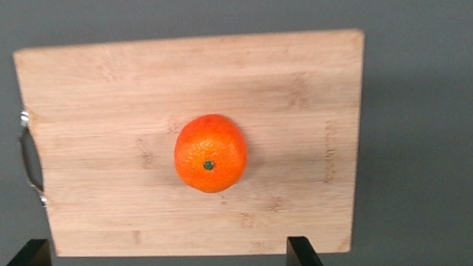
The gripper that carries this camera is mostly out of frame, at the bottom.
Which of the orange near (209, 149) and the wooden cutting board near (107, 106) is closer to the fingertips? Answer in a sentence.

Given the wooden cutting board and the orange near (209, 149), the closer one to the gripper is the orange.

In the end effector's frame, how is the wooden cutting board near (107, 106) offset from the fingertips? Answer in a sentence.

Using the gripper's own axes, the move from the fingertips to the wooden cutting board near (107, 106) is 7.8 cm left, 4.6 cm up and 24.5 cm forward.

